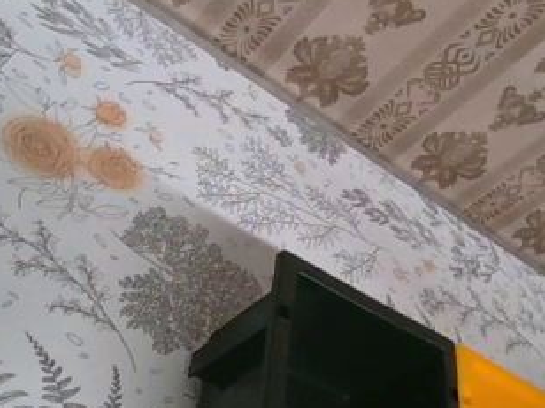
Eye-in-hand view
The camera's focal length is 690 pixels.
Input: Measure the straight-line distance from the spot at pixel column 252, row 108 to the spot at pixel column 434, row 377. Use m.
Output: 0.246 meters
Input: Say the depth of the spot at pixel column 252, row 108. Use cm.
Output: 50.6 centimeters
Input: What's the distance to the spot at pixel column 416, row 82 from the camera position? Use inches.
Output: 22.0 inches
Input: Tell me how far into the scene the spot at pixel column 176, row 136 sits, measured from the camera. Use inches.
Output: 17.4 inches
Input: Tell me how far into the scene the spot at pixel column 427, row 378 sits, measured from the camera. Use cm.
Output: 34.7 centimeters
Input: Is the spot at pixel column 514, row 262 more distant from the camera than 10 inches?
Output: yes
